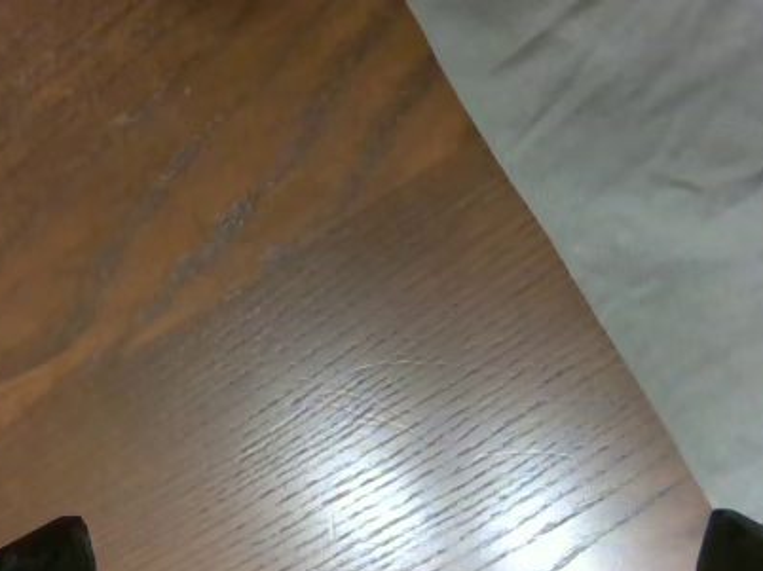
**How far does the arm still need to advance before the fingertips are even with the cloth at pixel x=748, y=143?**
0.130 metres.

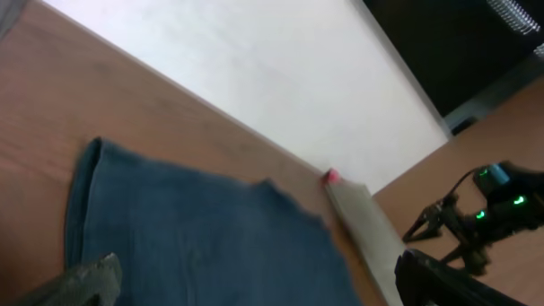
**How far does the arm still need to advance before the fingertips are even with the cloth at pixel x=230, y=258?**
0.213 metres.

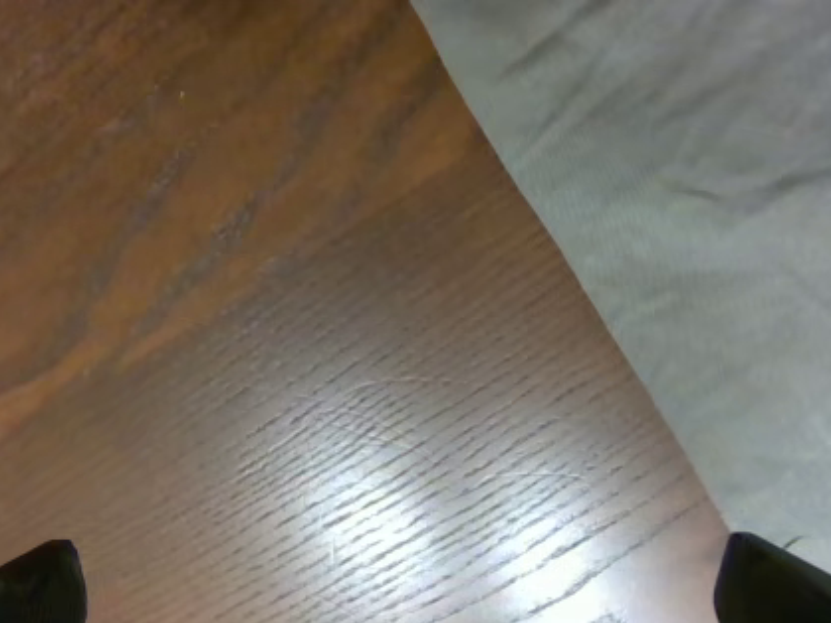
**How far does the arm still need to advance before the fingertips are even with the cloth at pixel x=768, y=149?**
0.130 metres.

